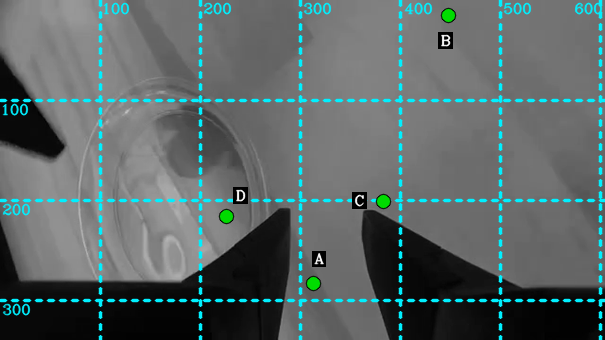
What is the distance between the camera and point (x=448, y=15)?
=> 127 millimeters.
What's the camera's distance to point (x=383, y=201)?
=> 140 millimeters.
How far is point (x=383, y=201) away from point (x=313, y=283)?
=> 56 millimeters.
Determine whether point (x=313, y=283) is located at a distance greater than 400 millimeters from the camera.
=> No.
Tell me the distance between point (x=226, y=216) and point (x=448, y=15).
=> 148 millimeters.
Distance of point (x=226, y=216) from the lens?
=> 177 millimeters.
